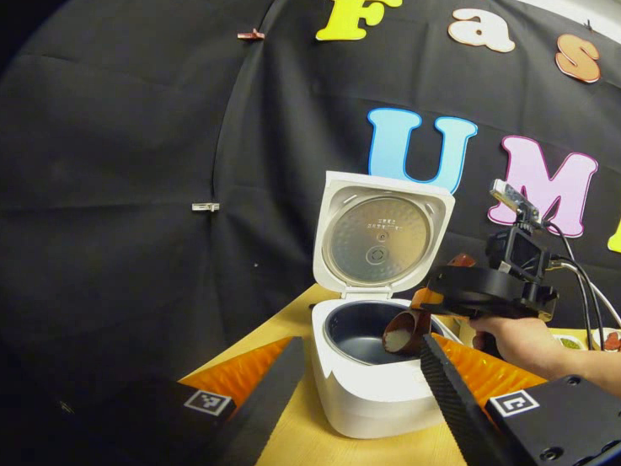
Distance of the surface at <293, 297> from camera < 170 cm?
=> Yes.
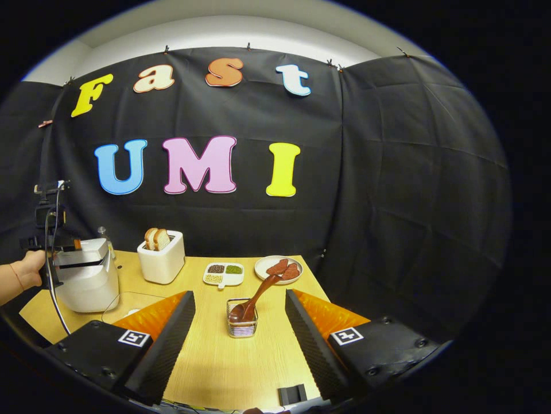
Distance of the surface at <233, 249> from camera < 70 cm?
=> No.
